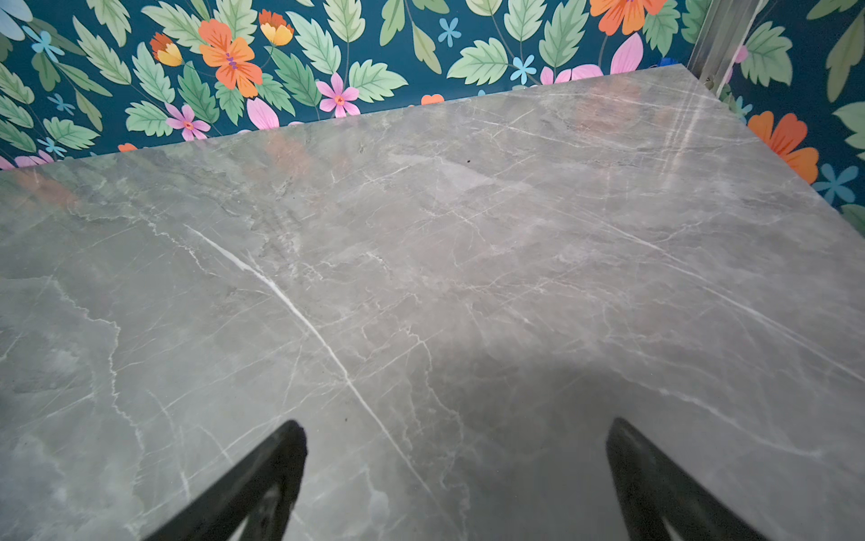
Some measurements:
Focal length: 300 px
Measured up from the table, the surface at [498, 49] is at 4.2 cm.
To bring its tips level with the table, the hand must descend 7.1 cm.
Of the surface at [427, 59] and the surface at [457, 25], the surface at [427, 59] is lower.
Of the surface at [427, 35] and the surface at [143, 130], the surface at [143, 130] is lower.
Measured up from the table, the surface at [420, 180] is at 0.0 cm.
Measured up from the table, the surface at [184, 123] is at 2.0 cm.
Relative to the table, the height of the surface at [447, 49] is 5.0 cm.
